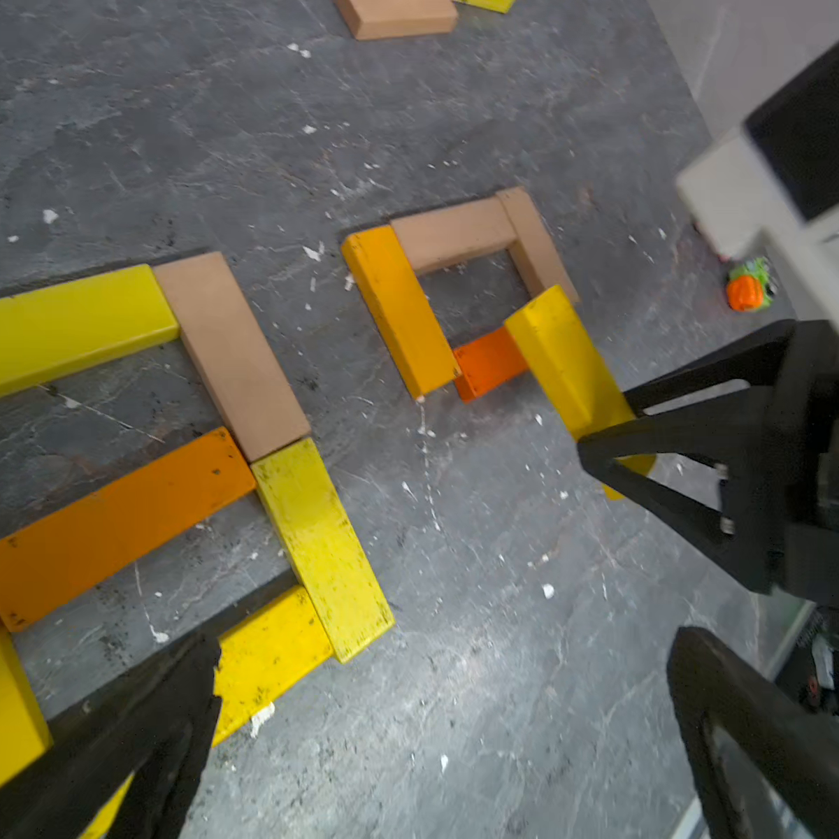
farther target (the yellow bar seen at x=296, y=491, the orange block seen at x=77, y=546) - The yellow bar
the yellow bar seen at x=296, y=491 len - 0.09 meters
